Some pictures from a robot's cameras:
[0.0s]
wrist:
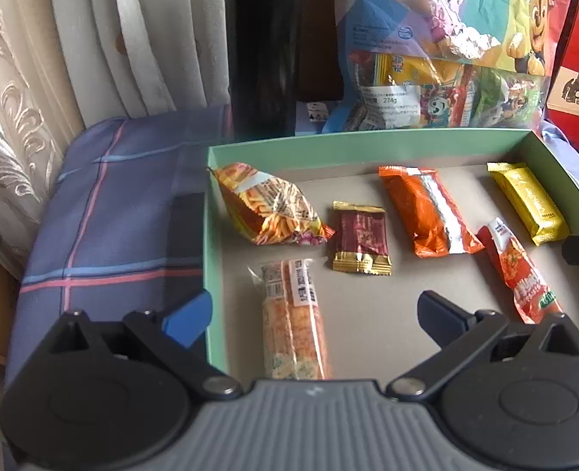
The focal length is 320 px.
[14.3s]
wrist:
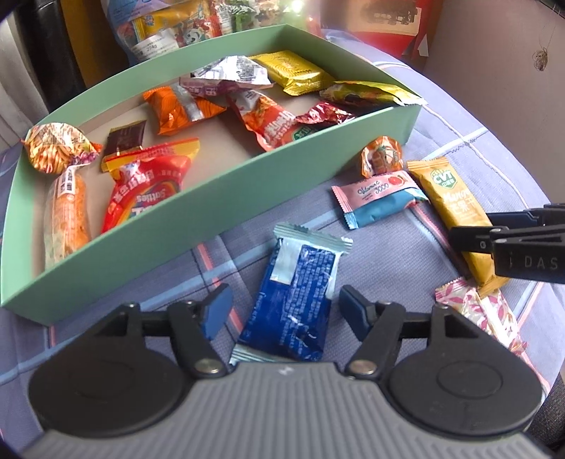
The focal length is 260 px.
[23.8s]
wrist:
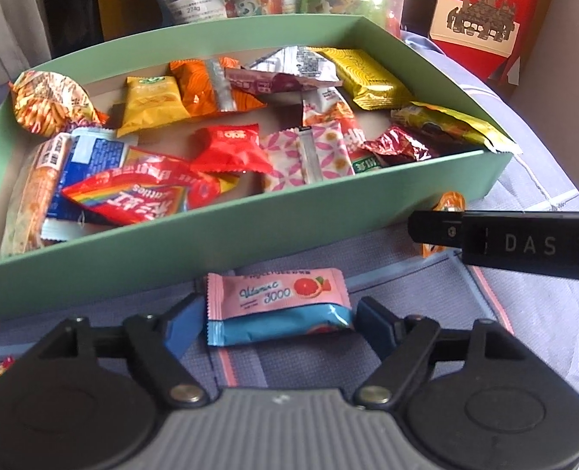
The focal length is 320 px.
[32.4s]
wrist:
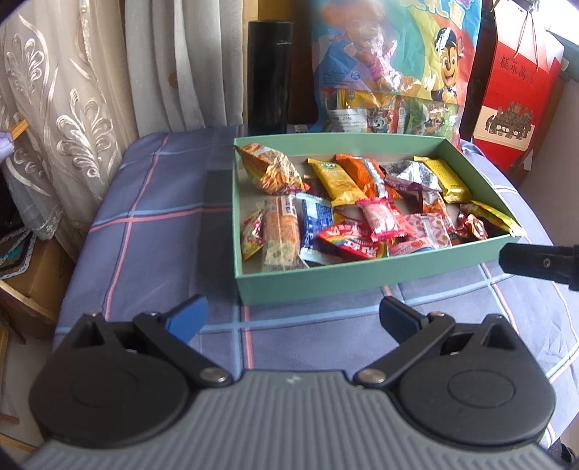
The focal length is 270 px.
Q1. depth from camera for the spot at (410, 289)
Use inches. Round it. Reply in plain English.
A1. That's 11 inches.

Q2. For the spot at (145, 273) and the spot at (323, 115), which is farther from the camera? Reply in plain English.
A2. That would be the spot at (323, 115).

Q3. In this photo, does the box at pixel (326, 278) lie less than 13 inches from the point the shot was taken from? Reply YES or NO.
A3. YES

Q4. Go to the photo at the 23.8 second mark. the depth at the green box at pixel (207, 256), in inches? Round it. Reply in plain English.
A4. The green box at pixel (207, 256) sits about 6 inches away.

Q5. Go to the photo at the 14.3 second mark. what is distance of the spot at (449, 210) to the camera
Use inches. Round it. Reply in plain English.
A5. That's 7 inches.

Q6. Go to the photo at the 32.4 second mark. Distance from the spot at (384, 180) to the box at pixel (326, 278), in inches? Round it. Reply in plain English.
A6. I'd say 7 inches.

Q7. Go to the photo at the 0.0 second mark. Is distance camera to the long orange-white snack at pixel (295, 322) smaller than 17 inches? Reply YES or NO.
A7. YES

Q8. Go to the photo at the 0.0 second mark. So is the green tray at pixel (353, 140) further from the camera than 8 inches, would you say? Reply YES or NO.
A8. YES

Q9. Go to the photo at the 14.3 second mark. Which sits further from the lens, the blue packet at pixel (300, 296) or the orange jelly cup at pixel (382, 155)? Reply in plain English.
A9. the orange jelly cup

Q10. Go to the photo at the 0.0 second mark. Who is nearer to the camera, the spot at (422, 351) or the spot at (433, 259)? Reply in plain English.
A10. the spot at (422, 351)

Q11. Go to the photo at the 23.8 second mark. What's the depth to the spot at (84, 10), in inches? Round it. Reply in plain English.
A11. It's 8 inches away.

